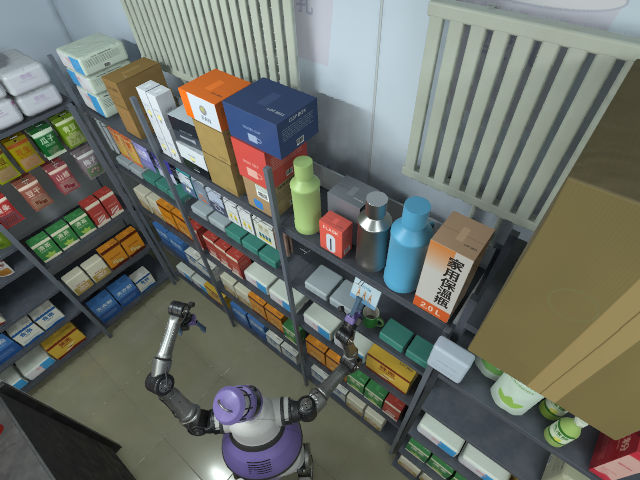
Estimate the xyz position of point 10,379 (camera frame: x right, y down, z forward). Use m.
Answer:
(-2.478, 1.117, 3.049)

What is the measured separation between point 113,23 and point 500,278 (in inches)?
105.46

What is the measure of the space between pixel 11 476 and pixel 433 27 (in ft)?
7.795

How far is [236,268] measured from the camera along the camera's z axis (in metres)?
2.540

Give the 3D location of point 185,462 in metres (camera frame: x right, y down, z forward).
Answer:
(-1.004, 1.661, 2.843)

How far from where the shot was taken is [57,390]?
3.230m

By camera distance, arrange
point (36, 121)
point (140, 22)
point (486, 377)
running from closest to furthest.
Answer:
point (486, 377)
point (140, 22)
point (36, 121)

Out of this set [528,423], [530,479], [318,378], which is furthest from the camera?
[318,378]

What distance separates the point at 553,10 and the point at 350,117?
80.8 cm

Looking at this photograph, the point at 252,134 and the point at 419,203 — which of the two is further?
the point at 252,134

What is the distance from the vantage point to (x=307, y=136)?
57.48 inches

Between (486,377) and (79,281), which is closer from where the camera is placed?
(486,377)

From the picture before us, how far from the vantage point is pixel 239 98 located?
4.631 feet

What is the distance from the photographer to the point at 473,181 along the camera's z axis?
1323 mm

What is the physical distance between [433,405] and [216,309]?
8.189ft

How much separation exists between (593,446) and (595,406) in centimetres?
53.1

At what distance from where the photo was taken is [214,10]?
63.63 inches

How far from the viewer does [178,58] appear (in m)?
2.021

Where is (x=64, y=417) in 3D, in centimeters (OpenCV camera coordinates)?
(-155.4, 108.0, 231.6)

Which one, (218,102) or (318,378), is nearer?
(218,102)

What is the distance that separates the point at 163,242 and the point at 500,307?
318.1 centimetres

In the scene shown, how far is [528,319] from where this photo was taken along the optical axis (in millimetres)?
824

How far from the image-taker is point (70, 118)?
8.082 ft
